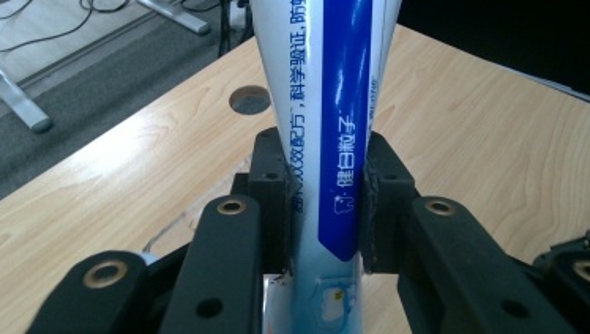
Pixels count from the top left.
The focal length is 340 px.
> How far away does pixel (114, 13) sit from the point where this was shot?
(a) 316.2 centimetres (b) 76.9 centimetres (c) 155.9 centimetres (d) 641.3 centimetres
c
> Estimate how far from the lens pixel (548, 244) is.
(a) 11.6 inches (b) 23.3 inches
a
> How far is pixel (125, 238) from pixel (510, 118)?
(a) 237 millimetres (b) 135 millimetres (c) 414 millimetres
c
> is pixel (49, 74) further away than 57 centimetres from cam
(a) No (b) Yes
b
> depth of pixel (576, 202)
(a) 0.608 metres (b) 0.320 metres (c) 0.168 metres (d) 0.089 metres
b
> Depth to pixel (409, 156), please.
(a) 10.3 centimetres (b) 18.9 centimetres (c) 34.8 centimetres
c
